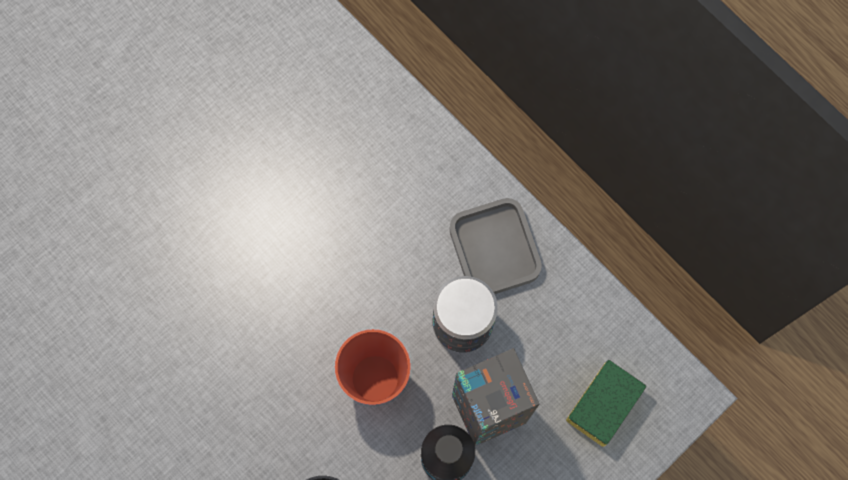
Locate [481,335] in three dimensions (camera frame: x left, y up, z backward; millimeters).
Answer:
(-66, -110, -1657)

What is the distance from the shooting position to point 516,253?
178.2 centimetres

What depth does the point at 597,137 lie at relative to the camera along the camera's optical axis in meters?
2.364

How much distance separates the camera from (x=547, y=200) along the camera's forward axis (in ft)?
8.359

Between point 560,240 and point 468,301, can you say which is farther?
point 560,240

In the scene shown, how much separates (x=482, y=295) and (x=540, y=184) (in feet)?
3.015

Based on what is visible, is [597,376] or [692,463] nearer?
[597,376]

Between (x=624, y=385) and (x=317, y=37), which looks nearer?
(x=624, y=385)

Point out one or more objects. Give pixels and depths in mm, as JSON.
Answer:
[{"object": "cup", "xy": [372, 366], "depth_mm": 1748}, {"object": "sponge", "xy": [606, 403], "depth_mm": 1706}]

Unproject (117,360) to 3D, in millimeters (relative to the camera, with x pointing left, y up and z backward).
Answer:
(373, -147, -1752)

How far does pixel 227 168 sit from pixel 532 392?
0.516m

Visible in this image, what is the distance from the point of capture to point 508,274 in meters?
1.776

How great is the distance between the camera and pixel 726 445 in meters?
2.452

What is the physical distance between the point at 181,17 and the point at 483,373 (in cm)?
64.8

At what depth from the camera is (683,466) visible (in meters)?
2.443

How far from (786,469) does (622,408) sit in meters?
0.851

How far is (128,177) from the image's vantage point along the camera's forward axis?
5.921 ft

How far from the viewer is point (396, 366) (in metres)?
1.735
